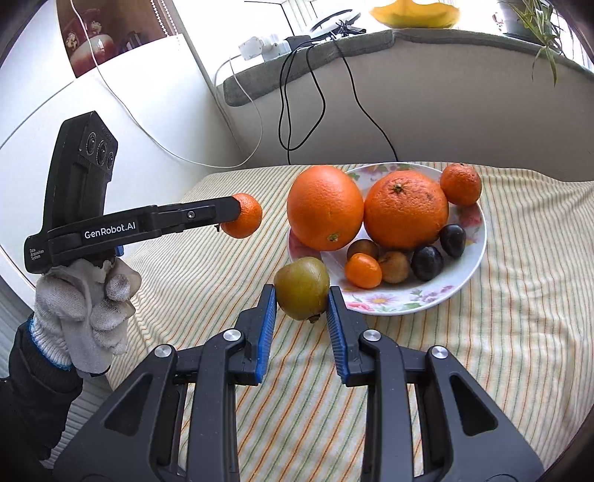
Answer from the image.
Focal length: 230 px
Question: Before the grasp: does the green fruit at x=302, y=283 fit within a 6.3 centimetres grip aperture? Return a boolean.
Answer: true

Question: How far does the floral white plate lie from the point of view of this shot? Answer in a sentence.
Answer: The camera is separated from the floral white plate by 13.6 centimetres.

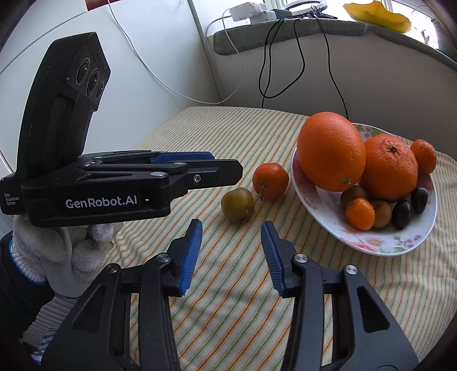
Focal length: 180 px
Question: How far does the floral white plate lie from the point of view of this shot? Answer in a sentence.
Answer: The camera is separated from the floral white plate by 13.7 centimetres.

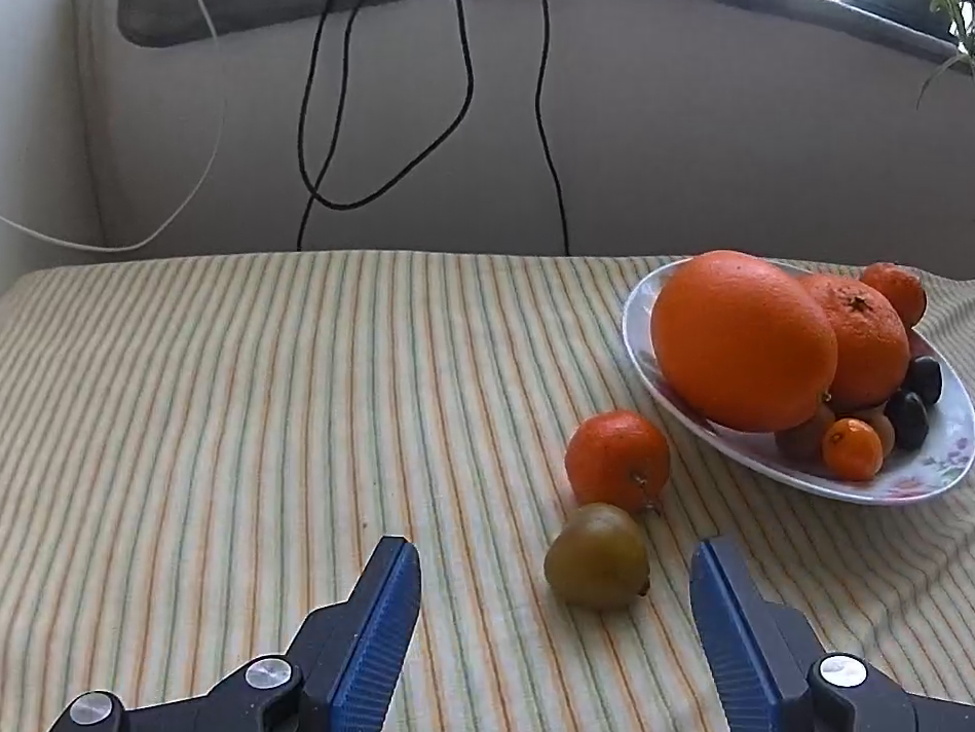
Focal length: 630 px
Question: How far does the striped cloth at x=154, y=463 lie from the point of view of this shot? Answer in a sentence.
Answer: The camera is separated from the striped cloth at x=154, y=463 by 21.2 centimetres.

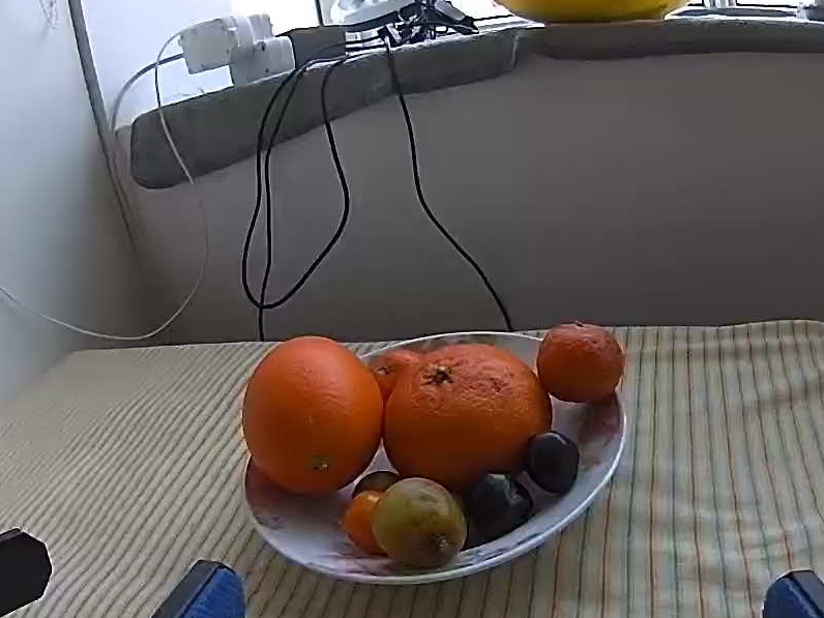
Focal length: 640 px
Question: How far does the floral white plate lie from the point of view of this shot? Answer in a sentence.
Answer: The camera is separated from the floral white plate by 25.6 centimetres.

